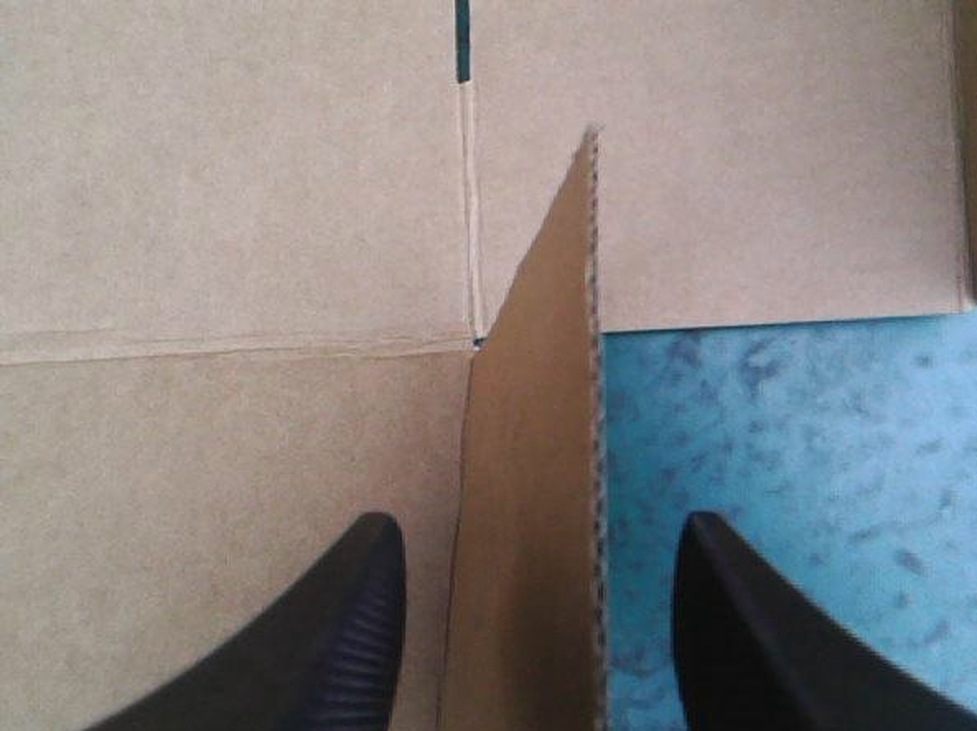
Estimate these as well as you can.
The straight-line distance between the gripper tips and the bare teal-green cover at column 824, row 446 is 8 cm.
